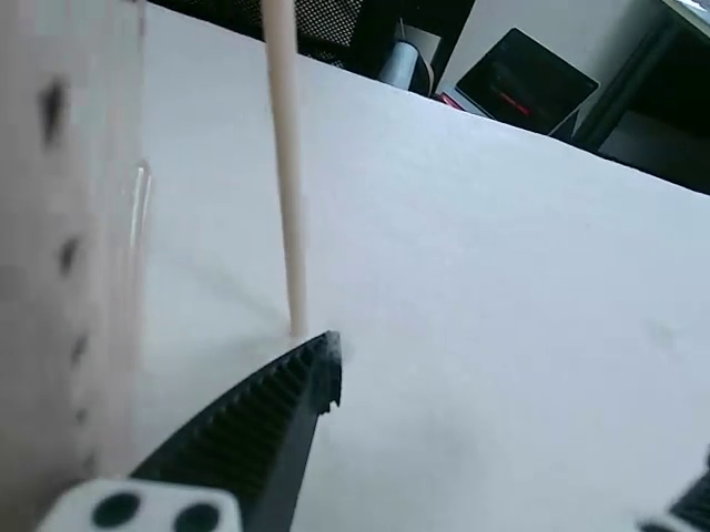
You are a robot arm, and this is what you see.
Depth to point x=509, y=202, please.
Approx. 24.2 centimetres.

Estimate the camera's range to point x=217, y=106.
Approx. 22.4 centimetres.

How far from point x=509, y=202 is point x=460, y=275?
Approx. 6.6 centimetres.

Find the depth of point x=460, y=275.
Approx. 19.6 centimetres.

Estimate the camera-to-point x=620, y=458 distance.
Approx. 15.8 centimetres.

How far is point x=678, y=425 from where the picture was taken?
Approx. 17.5 centimetres.

